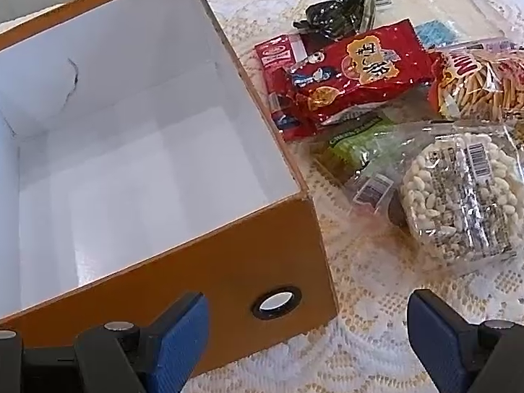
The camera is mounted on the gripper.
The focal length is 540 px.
Would a small pan to the left move the red snack bag located at (366, 70) closer to the edge of the picture? Yes
If this photo were printed on thin paper and viewed from the back against a light, which side would the red snack bag located at (366, 70) be on, right or left? Left
Before grasping, the arm should get the orange box located at (113, 168) into the image centre. Should the camera yaw right or left? Left
After mirroring the image top-to-bottom, is the orange box located at (113, 168) on the left or right side? Left
